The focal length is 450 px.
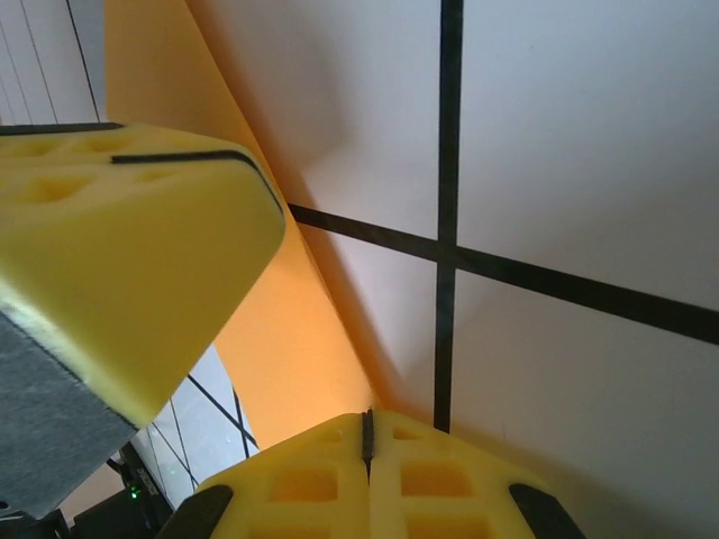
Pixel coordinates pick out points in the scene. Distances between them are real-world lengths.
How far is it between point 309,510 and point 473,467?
0.026 meters

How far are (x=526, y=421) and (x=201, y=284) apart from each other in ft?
0.185

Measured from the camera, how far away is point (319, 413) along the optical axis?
0.124 m

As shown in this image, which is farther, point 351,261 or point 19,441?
point 351,261

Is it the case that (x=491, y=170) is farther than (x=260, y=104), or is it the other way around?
(x=260, y=104)

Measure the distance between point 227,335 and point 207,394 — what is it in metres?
0.062

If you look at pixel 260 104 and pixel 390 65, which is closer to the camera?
pixel 390 65

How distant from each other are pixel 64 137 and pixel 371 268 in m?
0.064

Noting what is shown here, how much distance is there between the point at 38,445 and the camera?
67 mm

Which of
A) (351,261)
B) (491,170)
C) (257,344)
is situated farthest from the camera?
(257,344)

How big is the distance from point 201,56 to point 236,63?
0.015m

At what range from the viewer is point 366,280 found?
0.093 meters

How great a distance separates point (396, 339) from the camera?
92mm

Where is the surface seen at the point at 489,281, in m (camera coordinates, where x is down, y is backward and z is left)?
(0.001, -0.070, -0.021)

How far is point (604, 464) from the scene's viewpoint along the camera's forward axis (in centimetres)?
6.4

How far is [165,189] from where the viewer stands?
0.203ft

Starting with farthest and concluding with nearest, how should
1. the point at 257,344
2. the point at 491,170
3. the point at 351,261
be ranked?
the point at 257,344 → the point at 351,261 → the point at 491,170

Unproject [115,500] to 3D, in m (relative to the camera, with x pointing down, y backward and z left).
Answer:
(0.216, -0.420, 0.233)

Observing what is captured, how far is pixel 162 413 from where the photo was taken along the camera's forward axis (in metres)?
0.301

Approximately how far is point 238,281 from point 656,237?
0.189 ft

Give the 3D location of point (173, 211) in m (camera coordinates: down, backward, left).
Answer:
(-0.009, -0.062, 0.026)

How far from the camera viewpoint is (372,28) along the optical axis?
0.072 meters

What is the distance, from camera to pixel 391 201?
0.264ft
